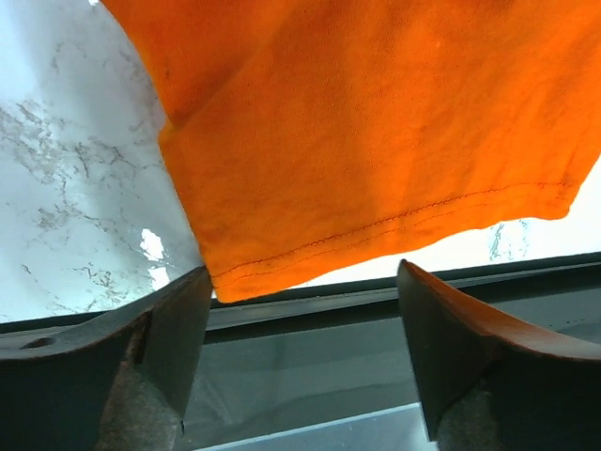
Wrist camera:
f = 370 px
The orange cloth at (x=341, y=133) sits 2 inches from the gripper's fingertips.
